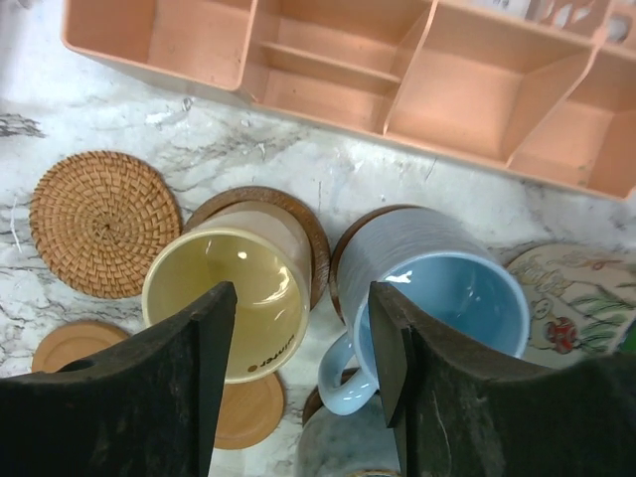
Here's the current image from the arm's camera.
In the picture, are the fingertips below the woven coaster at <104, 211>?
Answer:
yes
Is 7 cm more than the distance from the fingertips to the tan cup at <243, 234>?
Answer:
yes
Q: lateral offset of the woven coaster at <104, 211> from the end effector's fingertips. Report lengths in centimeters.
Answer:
14.4 left
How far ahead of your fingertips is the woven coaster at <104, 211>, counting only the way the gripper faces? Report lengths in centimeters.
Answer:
11.2
